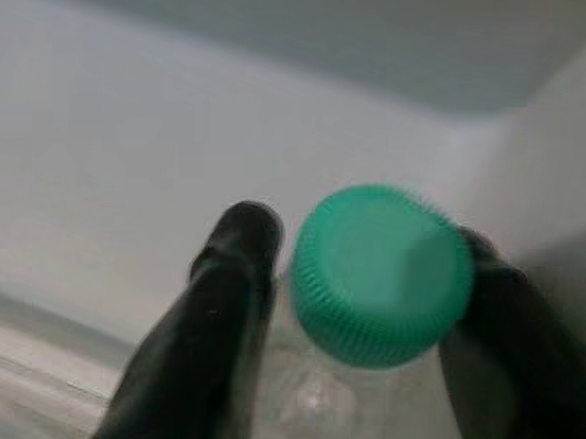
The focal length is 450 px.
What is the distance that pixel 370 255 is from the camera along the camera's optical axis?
0.247 ft

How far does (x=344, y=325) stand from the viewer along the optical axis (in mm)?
74

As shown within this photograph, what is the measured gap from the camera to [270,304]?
8.3 centimetres

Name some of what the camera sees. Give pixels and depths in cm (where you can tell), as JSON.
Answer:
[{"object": "green cap", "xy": [382, 274], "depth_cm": 7.4}, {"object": "clear bottle", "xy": [313, 407]}]

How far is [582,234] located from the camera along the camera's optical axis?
0.078m

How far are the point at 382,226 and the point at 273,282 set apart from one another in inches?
1.01

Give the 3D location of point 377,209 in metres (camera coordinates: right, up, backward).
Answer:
(0.015, 0.002, -0.077)

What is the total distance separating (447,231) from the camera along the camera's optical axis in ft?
0.248

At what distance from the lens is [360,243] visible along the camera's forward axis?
76 millimetres

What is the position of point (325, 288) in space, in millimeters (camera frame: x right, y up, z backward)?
(6, -12, -75)

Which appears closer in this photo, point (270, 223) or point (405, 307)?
point (405, 307)

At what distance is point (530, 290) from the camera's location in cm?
7.1

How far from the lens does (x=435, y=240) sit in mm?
75

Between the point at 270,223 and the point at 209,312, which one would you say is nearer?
the point at 209,312

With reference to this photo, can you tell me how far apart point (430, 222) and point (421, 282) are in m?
0.010
